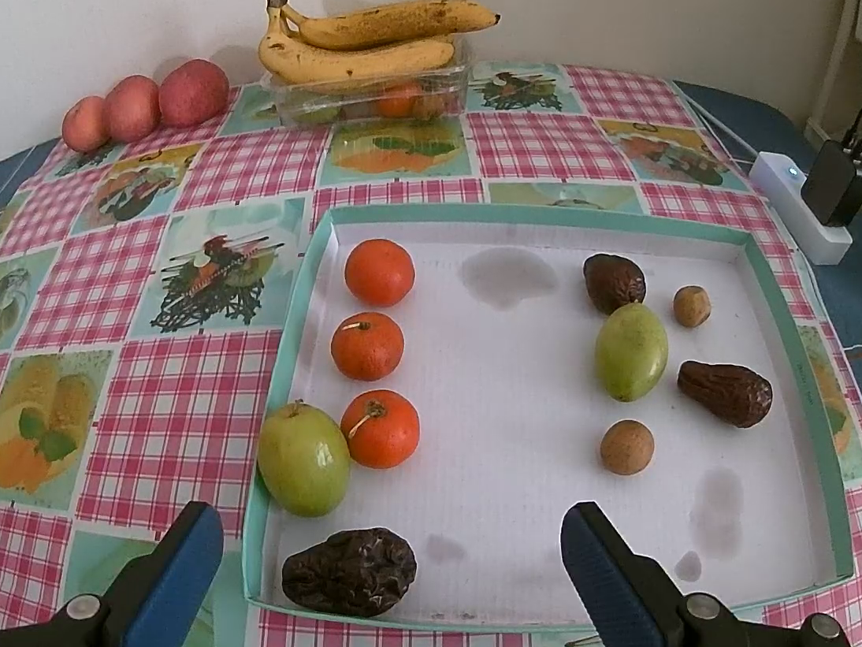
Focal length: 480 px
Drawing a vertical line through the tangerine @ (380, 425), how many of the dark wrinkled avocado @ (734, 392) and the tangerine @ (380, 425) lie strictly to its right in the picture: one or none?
One.
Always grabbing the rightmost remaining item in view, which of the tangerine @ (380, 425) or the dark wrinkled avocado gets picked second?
The tangerine.
